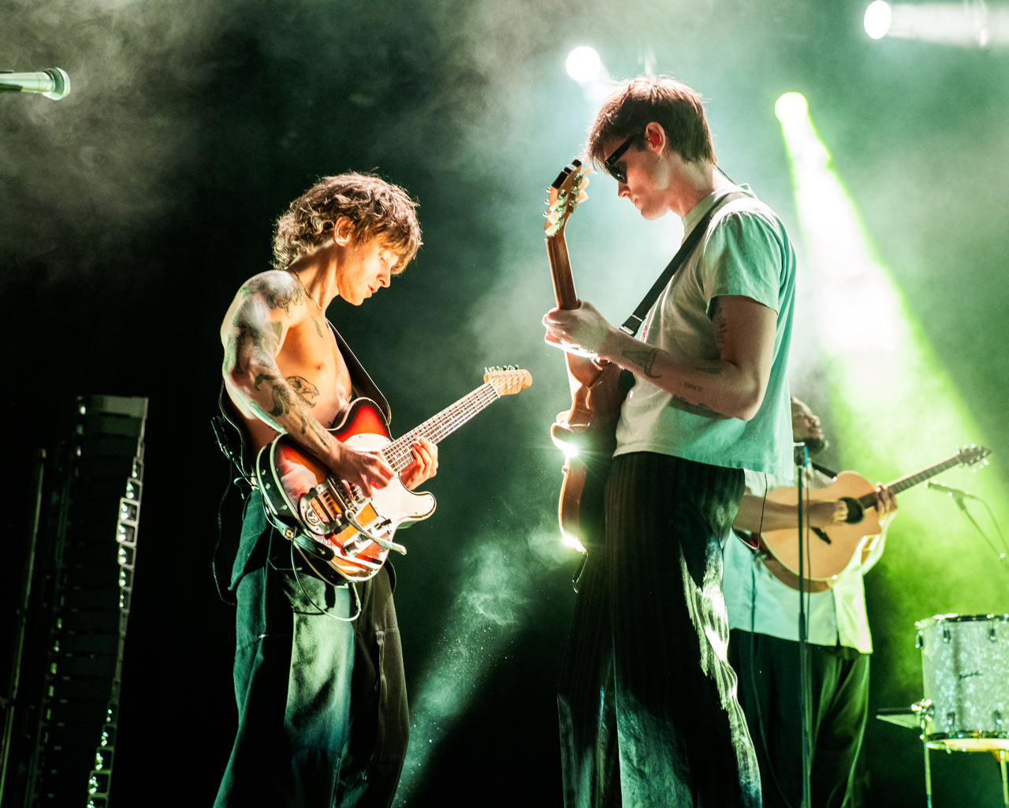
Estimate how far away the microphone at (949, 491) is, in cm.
495.3
